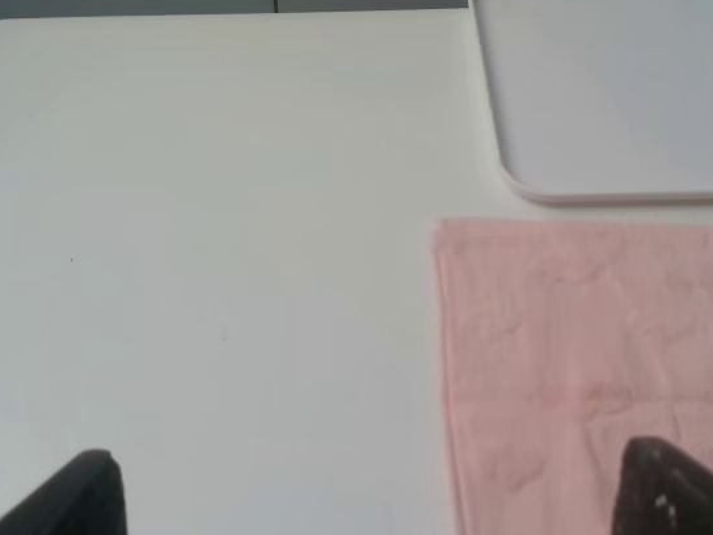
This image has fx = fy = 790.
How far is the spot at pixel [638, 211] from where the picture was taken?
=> 50.7 cm
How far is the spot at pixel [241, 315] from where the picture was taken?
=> 45.2 cm
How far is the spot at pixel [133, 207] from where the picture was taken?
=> 50.4 cm
